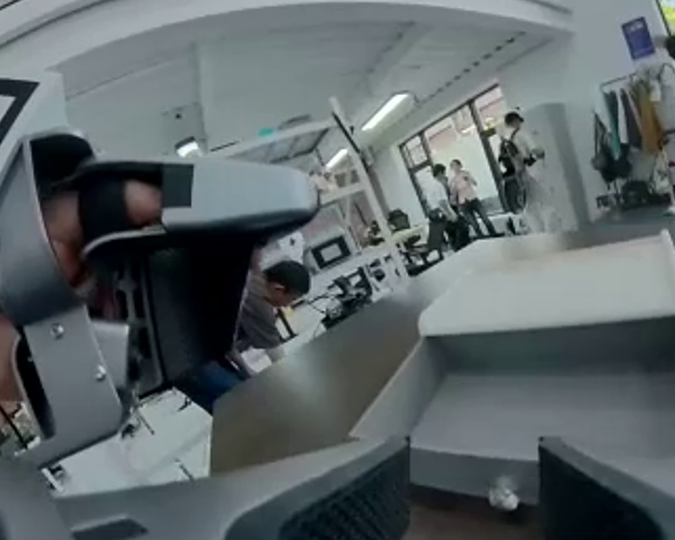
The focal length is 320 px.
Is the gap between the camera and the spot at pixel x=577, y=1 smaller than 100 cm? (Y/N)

N

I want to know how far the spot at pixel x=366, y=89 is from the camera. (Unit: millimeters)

around 3845 mm

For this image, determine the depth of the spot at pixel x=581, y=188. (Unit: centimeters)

around 339.1 cm

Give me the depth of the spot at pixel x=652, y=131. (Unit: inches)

around 78.2 in

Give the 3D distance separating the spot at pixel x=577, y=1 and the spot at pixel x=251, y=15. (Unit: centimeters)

around 379.1 cm

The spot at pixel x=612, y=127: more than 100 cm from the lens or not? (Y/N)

Y

